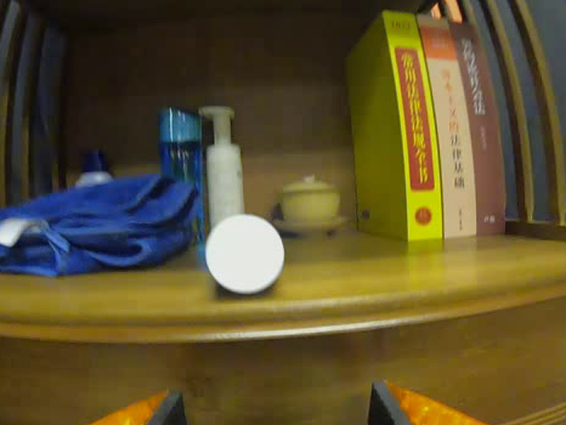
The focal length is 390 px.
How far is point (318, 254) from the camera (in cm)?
33.4
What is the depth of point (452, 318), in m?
0.184
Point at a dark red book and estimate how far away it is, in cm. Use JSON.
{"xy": [482, 132], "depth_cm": 38.1}
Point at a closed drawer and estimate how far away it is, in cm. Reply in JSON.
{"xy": [239, 392], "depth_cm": 17.7}
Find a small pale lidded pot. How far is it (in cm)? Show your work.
Position in the image: (311, 200)
Endpoints: (272, 209), (341, 203)
Span in pixels = √((341 − 272)² + (209 − 203)²) = 69 px
Actual span ≈ 8.5 cm
Depth = focal length × actual span ÷ span in pixels = 390 × 8.5 ÷ 69 = 48.0 cm
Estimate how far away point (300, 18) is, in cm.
53.4
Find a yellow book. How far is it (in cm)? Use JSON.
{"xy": [395, 132], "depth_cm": 39.4}
